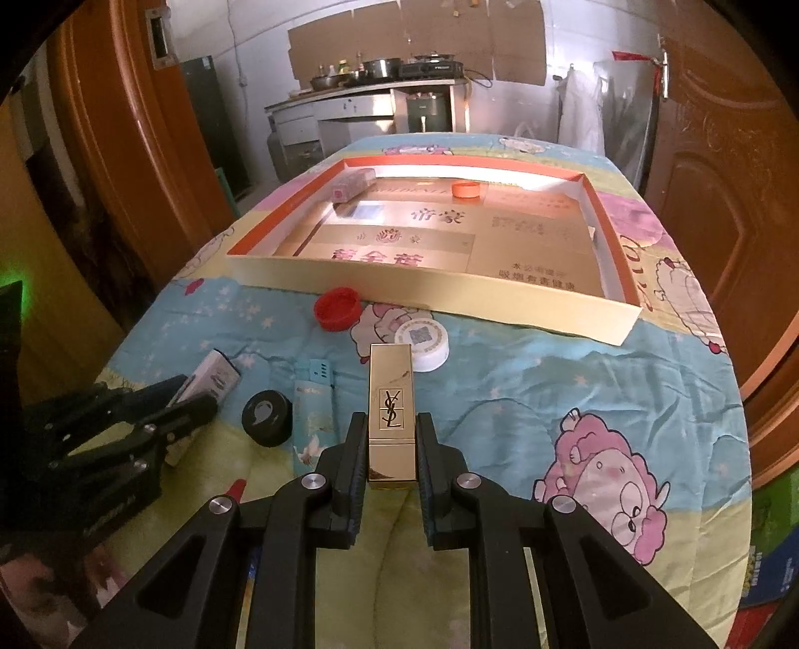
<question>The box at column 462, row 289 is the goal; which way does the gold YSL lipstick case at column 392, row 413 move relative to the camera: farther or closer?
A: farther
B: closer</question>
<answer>A</answer>
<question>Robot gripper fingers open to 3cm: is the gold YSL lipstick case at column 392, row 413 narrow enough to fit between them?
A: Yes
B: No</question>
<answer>A</answer>
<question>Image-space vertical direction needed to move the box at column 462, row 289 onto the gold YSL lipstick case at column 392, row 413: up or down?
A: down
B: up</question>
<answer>A</answer>
